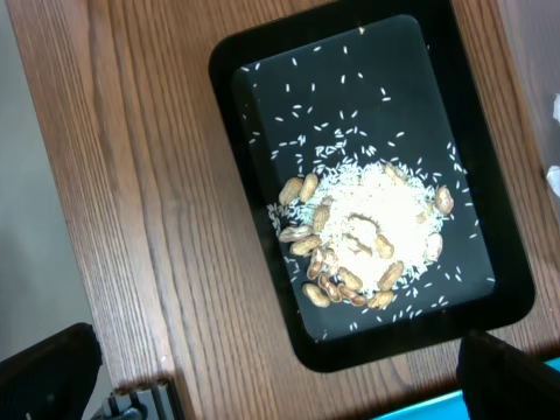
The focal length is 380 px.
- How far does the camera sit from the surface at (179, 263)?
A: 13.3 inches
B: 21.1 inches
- A
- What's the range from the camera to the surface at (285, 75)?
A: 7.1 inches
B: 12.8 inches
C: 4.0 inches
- B
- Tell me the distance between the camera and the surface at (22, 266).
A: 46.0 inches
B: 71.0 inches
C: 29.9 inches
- A
